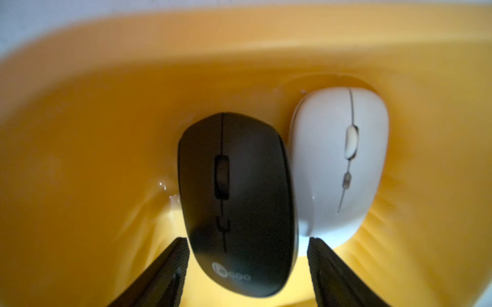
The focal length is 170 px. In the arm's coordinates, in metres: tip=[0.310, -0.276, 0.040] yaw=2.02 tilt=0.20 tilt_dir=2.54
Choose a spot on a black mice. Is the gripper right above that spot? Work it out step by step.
Black mice: at (238, 205)
Where the gripper would land: (246, 247)
Offset right in the picture ≈ -0.005 m
Offset up in the picture ≈ 0.035 m
Picture right, in the arm's axes = (cos(yaw), sin(yaw)) = (cos(2.02), sin(2.02)) = (-0.434, 0.901)
Picture up, in the arm's axes = (-sin(yaw), cos(yaw)) = (-0.901, -0.434)
Move = offset right × picture right + offset up × picture up = -0.005 × (-0.434, 0.901) + 0.035 × (-0.901, -0.434) = (-0.029, -0.020) m
Target = tip + move = (0.310, -0.276) + (-0.029, -0.020) = (0.281, -0.296) m
Length of the move = √((-0.029)² + (-0.020)²) = 0.035 m
Lined up (within 0.02 m)? 0.035 ≥ 0.02, so no
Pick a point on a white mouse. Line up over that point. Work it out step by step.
White mouse: at (339, 125)
Where the gripper would land: (246, 247)
Offset right in the picture ≈ 0.045 m
Offset up in the picture ≈ 0.063 m
Picture right, in the arm's axes = (cos(yaw), sin(yaw)) = (cos(2.02), sin(2.02)) = (-0.434, 0.901)
Picture up, in the arm's axes = (-sin(yaw), cos(yaw)) = (-0.901, -0.434)
Move = offset right × picture right + offset up × picture up = 0.045 × (-0.434, 0.901) + 0.063 × (-0.901, -0.434) = (-0.076, 0.013) m
Target = tip + move = (0.310, -0.276) + (-0.076, 0.013) = (0.234, -0.263) m
Length of the move = √((-0.076)² + 0.013²) = 0.077 m
Lined up to begin with (within 0.02 m)? 0.077 ≥ 0.02, so no
